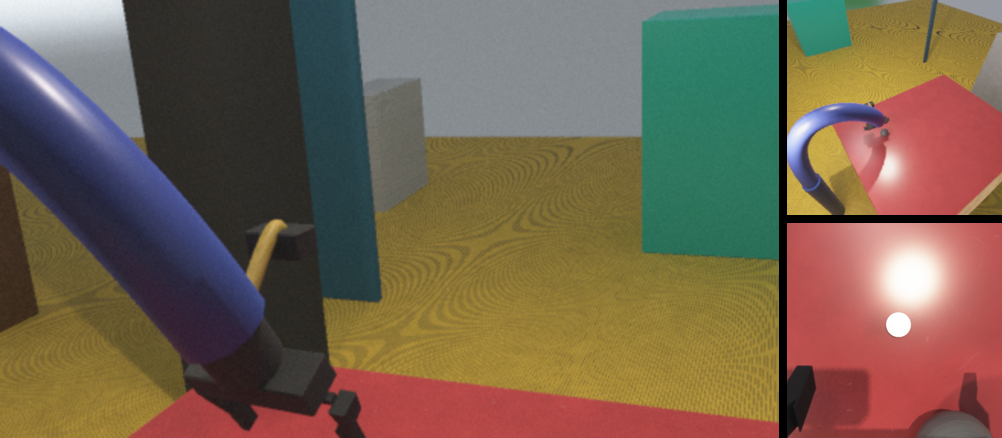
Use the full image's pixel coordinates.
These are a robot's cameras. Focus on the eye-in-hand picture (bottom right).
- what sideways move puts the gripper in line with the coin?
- 0.005 m to the left
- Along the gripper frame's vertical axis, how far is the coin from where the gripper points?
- 0.002 m up
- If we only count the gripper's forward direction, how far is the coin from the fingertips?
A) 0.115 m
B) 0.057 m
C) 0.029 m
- B
